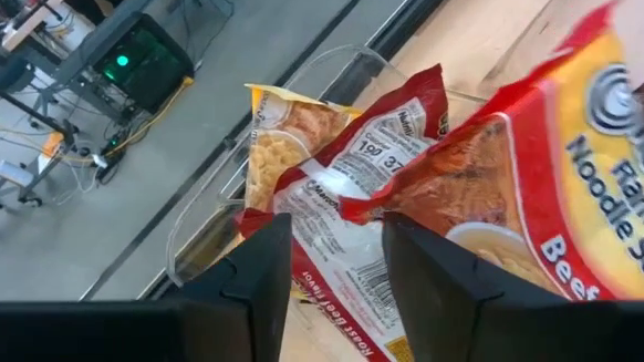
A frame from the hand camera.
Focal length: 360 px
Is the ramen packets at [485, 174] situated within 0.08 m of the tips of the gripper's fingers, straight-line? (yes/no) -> Yes.
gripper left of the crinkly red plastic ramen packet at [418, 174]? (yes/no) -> Yes.
